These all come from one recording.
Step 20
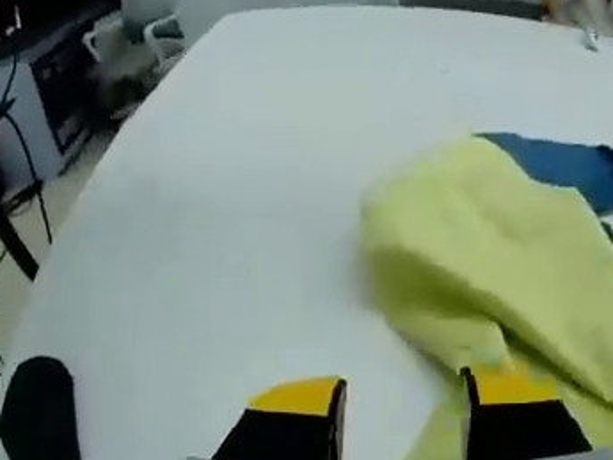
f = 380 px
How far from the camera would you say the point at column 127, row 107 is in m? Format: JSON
{"answer_m": 2.08}
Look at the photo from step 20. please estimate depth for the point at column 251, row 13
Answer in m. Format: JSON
{"answer_m": 0.95}
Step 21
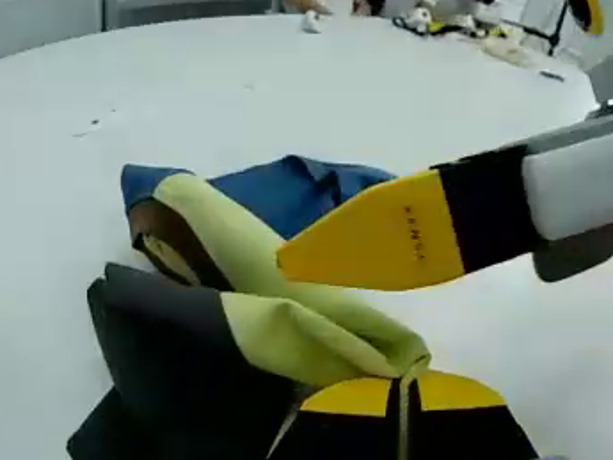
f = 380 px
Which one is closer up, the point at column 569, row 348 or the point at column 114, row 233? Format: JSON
{"answer": "point at column 569, row 348"}
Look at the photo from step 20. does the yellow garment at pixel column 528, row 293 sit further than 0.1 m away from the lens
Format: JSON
{"answer": true}
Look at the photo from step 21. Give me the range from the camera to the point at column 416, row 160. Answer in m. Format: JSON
{"answer_m": 0.40}
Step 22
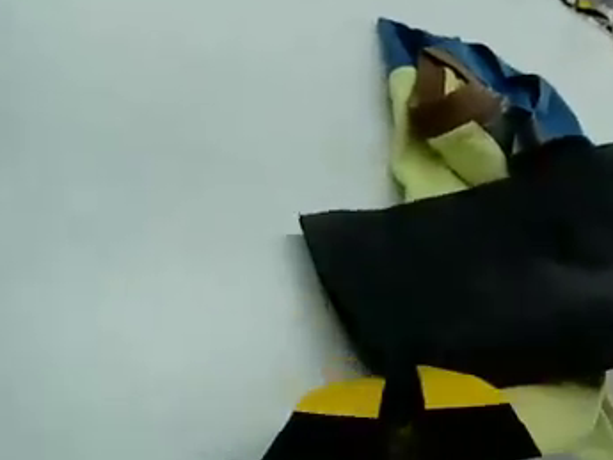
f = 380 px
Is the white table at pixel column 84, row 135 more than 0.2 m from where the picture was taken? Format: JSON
{"answer": false}
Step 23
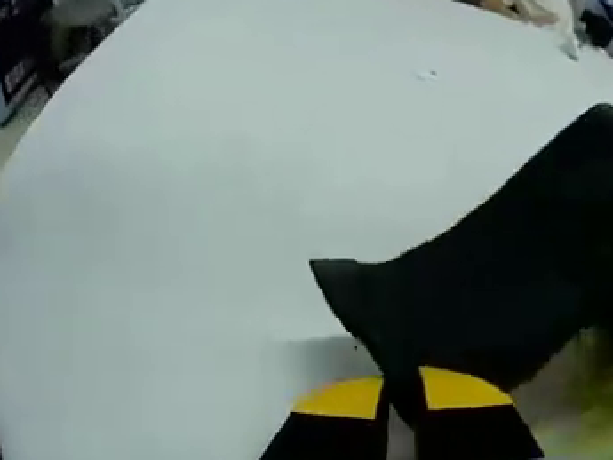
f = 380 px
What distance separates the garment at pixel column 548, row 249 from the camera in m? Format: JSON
{"answer_m": 0.12}
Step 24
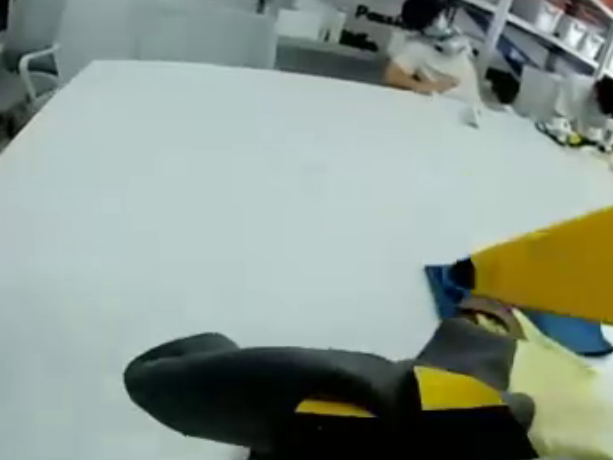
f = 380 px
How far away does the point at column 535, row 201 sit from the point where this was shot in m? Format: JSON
{"answer_m": 0.60}
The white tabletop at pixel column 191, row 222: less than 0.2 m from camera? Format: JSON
{"answer": false}
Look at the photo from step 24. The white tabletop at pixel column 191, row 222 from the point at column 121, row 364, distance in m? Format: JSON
{"answer_m": 0.18}
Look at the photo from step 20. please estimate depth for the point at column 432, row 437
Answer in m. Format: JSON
{"answer_m": 0.18}
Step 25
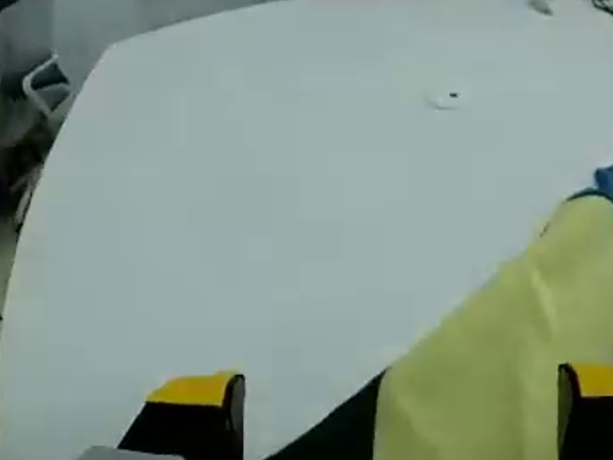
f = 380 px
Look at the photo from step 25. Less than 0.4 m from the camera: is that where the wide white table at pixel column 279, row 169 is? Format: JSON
{"answer": true}
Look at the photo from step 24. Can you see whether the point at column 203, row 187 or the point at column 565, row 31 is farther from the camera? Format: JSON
{"answer": "point at column 565, row 31"}
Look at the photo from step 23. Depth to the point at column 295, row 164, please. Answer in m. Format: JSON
{"answer_m": 0.31}
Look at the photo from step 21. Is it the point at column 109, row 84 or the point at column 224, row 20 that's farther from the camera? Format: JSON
{"answer": "point at column 224, row 20"}
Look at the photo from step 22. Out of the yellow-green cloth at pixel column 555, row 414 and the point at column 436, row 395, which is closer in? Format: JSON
{"answer": "point at column 436, row 395"}
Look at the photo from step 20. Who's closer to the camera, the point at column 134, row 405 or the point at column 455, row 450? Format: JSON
{"answer": "point at column 455, row 450"}
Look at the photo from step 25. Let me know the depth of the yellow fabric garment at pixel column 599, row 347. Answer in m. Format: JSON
{"answer_m": 0.16}
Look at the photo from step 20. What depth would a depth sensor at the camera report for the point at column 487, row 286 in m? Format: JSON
{"answer_m": 0.21}
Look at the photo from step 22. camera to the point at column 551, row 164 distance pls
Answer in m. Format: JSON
{"answer_m": 0.14}
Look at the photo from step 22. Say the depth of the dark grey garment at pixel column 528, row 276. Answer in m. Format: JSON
{"answer_m": 0.12}
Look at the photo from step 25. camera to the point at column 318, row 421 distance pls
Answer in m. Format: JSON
{"answer_m": 0.17}
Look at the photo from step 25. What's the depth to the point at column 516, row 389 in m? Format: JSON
{"answer_m": 0.15}
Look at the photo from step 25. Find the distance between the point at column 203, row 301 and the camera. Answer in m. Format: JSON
{"answer_m": 0.23}
